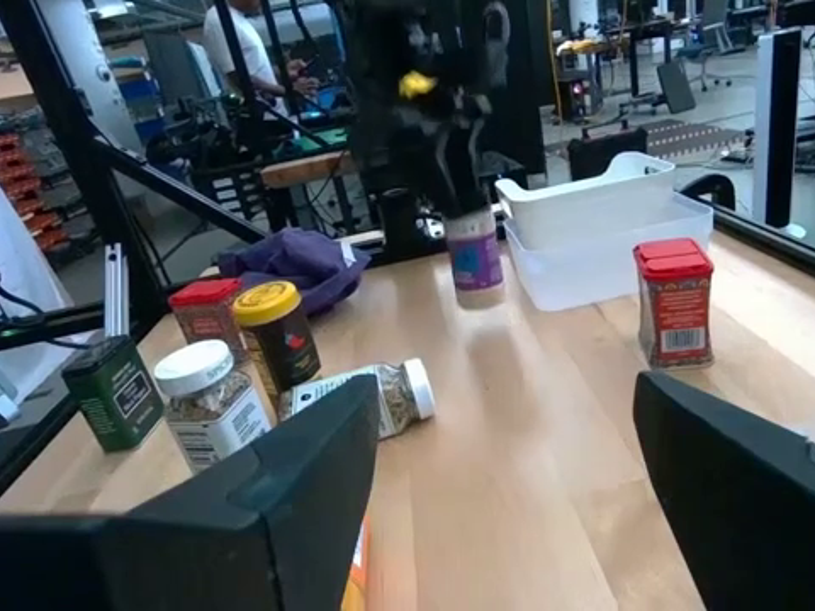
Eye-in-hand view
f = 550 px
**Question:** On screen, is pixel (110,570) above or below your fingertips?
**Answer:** Below

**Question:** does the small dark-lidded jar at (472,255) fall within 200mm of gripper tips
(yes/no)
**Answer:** No

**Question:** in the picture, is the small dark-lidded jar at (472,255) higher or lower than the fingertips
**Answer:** Higher

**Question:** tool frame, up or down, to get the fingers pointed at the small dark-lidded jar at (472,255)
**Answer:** Down

